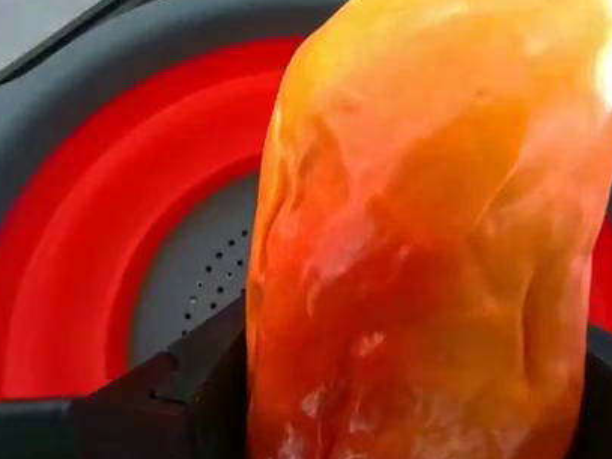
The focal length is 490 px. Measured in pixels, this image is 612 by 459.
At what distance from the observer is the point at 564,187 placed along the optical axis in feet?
0.208

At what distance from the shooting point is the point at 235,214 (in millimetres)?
195

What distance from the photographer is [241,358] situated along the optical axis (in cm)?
7.8

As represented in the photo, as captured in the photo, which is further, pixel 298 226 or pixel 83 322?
pixel 83 322

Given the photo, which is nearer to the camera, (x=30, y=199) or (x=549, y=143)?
(x=549, y=143)

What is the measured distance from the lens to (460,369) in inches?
2.54

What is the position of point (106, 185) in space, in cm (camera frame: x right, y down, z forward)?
(-6.1, -1.4, 15.5)

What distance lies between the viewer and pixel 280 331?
7.0 centimetres

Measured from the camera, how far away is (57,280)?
0.152 meters

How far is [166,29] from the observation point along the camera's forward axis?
0.437 feet

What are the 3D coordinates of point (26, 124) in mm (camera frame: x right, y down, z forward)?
(-71, -27, 129)

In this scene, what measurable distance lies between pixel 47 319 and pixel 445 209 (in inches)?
5.19

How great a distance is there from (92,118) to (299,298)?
0.337 ft

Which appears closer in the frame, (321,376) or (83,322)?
(321,376)

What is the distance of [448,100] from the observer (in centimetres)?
6.3

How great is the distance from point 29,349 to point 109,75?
8.1 cm

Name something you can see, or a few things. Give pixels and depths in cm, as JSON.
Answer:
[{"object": "round red bowl", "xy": [84, 249], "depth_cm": 15.7}, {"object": "large red-orange oval fruit", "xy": [444, 217], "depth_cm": 6.3}]
